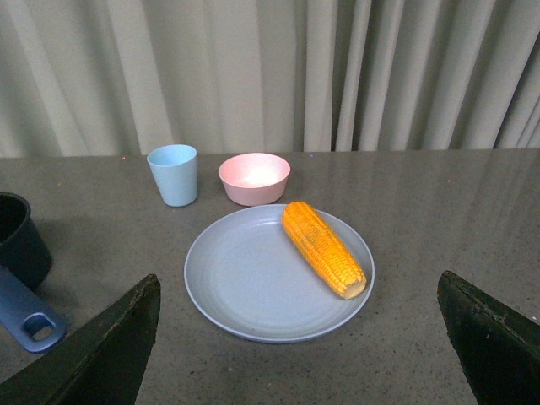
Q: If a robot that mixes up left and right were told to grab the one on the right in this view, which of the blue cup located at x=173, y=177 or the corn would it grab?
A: the blue cup
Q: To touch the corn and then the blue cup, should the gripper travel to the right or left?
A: left
